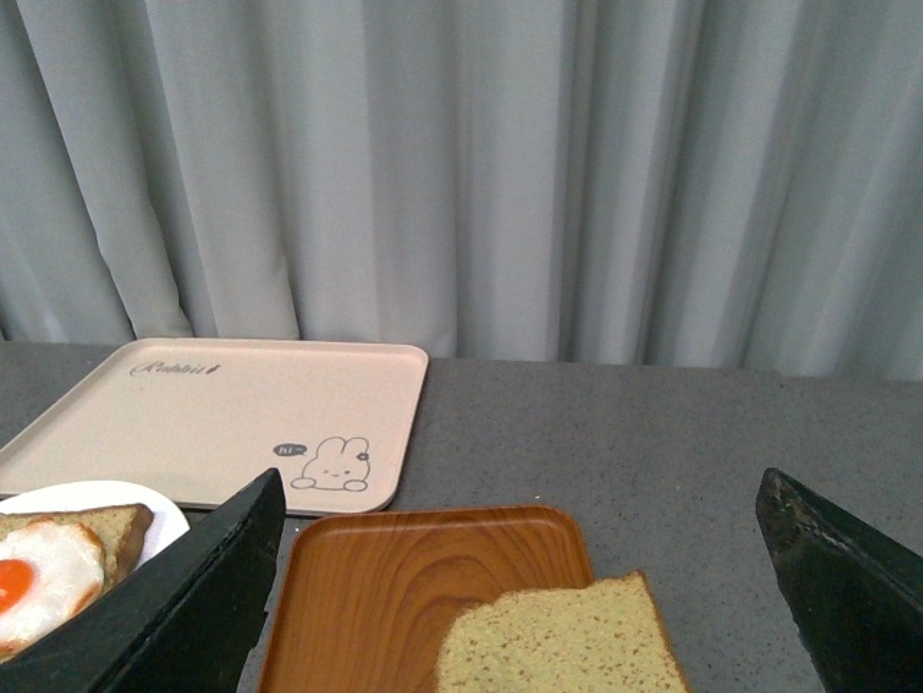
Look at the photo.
So is the wood-grain tray at [377, 588] left of the fingers, or right of them? -> Left.
I'd like to know the vertical offset, gripper frame, from my fingers' line to the wood-grain tray at [377, 588]. -> Down 282mm.
If the gripper moves 300mm in the direction it points, is it still short of the wood-grain tray at [377, 588], or not? -> No.
